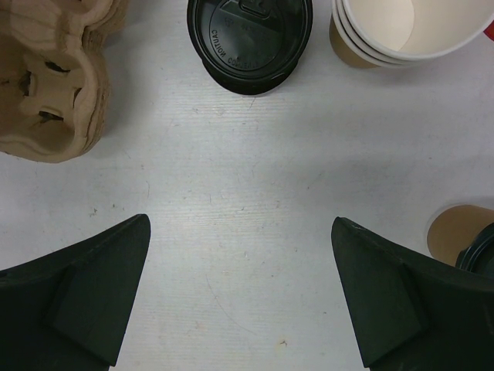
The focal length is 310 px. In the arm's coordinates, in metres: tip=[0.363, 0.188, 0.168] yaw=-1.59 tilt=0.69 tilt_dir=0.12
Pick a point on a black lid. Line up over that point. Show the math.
Black lid: pixel (249, 42)
Going straight down, the gripper lands at: (260, 172)
Offset right in the image ~ -0.006 m
Offset up in the image ~ 0.111 m
Image right, in the arm's axes = (cos(yaw), sin(yaw)) = (cos(-1.59), sin(-1.59)) = (-0.019, -1.000)
Image up, in the arm's axes = (-sin(yaw), cos(yaw)) = (1.000, -0.019)
Move = offset right * image right + offset up * image up = -0.006 * (-0.019, -1.000) + 0.111 * (1.000, -0.019) = (0.111, 0.004) m
New position = tip + move = (0.363, 0.188) + (0.111, 0.004) = (0.474, 0.192) m
Distance to move = sqrt(0.111**2 + 0.004**2) = 0.111 m
Lined up before the move (within 0.02 m)? 0.111 >= 0.02, so no
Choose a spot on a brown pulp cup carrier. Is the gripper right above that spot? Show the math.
Brown pulp cup carrier: pixel (54, 76)
Going straight down, the gripper lands at: (260, 172)
Offset right in the image ~ -0.176 m
Offset up in the image ~ 0.089 m
Image right, in the arm's axes = (cos(yaw), sin(yaw)) = (cos(-1.59), sin(-1.59)) = (-0.019, -1.000)
Image up, in the arm's axes = (-sin(yaw), cos(yaw)) = (1.000, -0.019)
Move = offset right * image right + offset up * image up = -0.176 * (-0.019, -1.000) + 0.089 * (1.000, -0.019) = (0.092, 0.174) m
New position = tip + move = (0.363, 0.188) + (0.092, 0.174) = (0.455, 0.362) m
Distance to move = sqrt(0.092**2 + 0.174**2) = 0.197 m
Lined up (within 0.02 m)? 0.197 >= 0.02, so no
